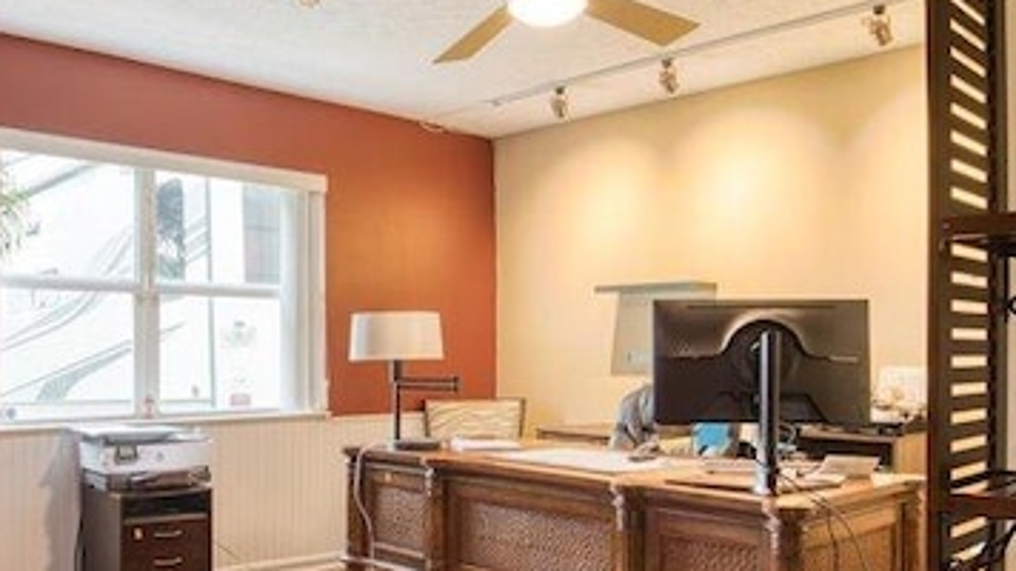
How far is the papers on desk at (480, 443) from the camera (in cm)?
380.8
